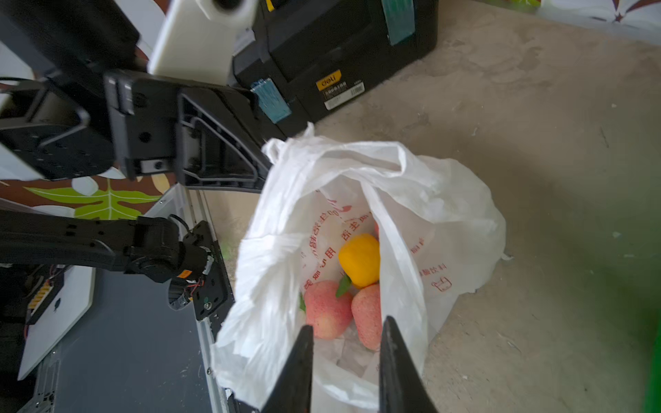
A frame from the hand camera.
The gripper should back off from the plastic bag at [290, 231]; which way should it move sideways?
right
Which one, the black toolbox at [322, 49] or the peach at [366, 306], is farther from the gripper's fingertips?
black toolbox
In the displayed image, does the plastic bag at [290, 231] lie down or up relative to the peach?
up
Along the gripper's pointing axis, does a displacement of 0.014 meters bring the fingertips beyond the plane level with the plastic bag at [290, 231]? (yes/no)
no
